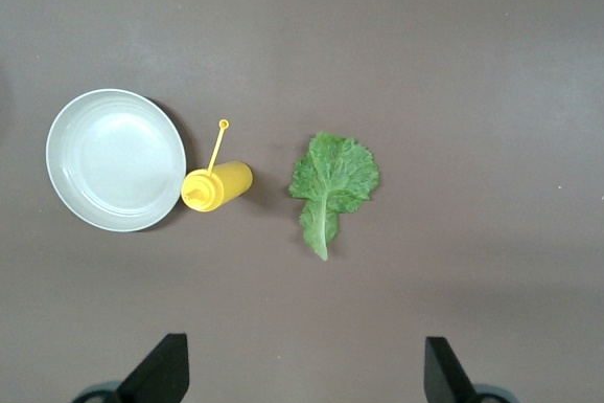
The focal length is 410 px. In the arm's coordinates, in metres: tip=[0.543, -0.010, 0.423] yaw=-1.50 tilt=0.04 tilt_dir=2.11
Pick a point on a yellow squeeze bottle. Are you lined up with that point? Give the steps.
Yellow squeeze bottle: pixel (210, 186)
Where the gripper would land: (336, 202)
Offset right in the picture: about -0.132 m
Offset up in the picture: about 0.037 m
Picture right, in the arm's axes = (cos(yaw), sin(yaw)) = (cos(-1.50), sin(-1.50)) = (0.071, -0.997)
Picture up, in the arm's axes = (-sin(yaw), cos(yaw)) = (0.997, 0.071)
Move = offset right * picture right + offset up * picture up = -0.132 * (0.071, -0.997) + 0.037 * (0.997, 0.071) = (0.028, 0.134) m
Target = tip + move = (0.543, -0.010) + (0.028, 0.134) = (0.571, 0.124) m
Length of the move = sqrt(0.028^2 + 0.134^2) = 0.137 m
Lined up (within 0.02 m)? 0.137 >= 0.02, so no
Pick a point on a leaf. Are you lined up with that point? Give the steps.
Leaf: pixel (335, 176)
Where the gripper would land: (336, 202)
Offset right in the picture: about -0.001 m
Offset up in the picture: about 0.037 m
Picture right, in the arm's axes = (cos(yaw), sin(yaw)) = (cos(-1.50), sin(-1.50)) = (0.071, -0.997)
Picture up, in the arm's axes = (-sin(yaw), cos(yaw)) = (0.997, 0.071)
Move = offset right * picture right + offset up * picture up = -0.001 * (0.071, -0.997) + 0.037 * (0.997, 0.071) = (0.037, 0.004) m
Target = tip + move = (0.543, -0.010) + (0.037, 0.004) = (0.580, -0.006) m
Length of the move = sqrt(0.037^2 + 0.004^2) = 0.037 m
Lined up (within 0.02 m)? 0.037 >= 0.02, so no
